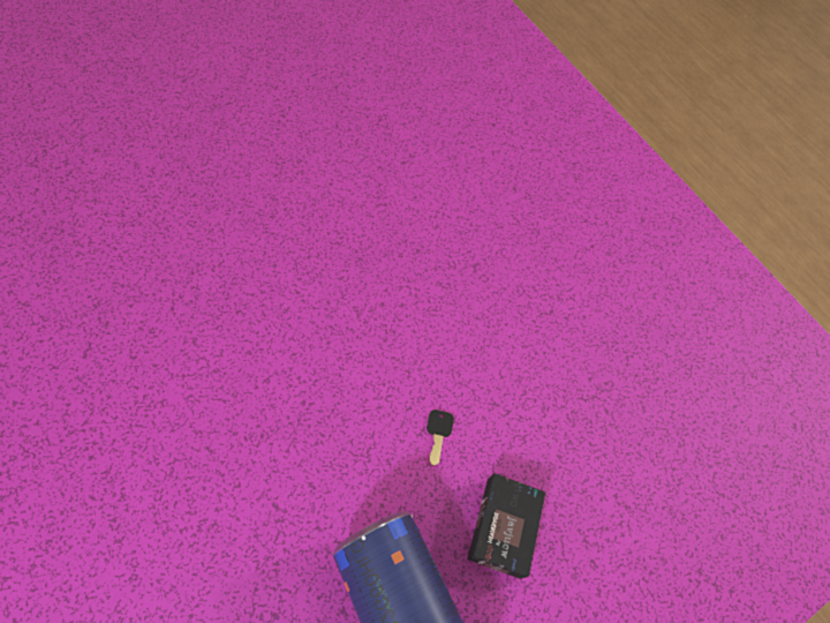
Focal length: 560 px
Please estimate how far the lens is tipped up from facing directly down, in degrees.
30°.
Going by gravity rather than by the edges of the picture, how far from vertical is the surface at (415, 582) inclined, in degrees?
72°.
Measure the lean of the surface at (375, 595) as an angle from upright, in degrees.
56°.
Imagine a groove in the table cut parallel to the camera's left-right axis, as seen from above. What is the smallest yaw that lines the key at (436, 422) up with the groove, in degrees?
79°.
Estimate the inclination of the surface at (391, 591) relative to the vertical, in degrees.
76°.
